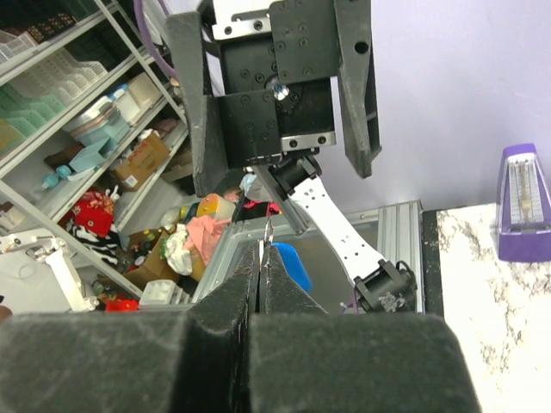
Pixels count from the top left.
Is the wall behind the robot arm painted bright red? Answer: No, it's a pale whitish lavender.
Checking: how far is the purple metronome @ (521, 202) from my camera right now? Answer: From the look of it, the purple metronome @ (521, 202) is 0.52m from the camera.
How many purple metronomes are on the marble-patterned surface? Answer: One.
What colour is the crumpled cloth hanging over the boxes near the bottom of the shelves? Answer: The crumpled cloth is pink.
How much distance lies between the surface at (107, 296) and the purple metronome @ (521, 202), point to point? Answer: The surface at (107, 296) and the purple metronome @ (521, 202) sit about 2.10m from each other.
